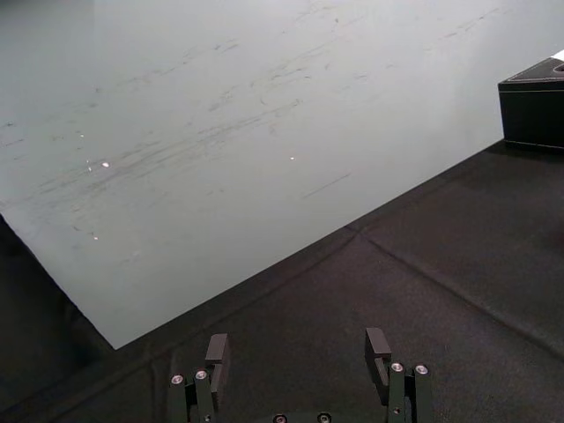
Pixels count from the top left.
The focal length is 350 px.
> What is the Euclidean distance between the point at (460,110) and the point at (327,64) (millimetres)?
Roughly 358 millimetres.
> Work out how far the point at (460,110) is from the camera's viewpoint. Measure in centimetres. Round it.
I'd say 81 centimetres.
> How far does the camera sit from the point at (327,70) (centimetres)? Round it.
I'd estimate 69 centimetres.
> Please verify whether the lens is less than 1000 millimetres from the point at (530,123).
yep
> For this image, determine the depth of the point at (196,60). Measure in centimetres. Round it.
Looks like 62 centimetres.
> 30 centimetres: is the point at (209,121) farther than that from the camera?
yep
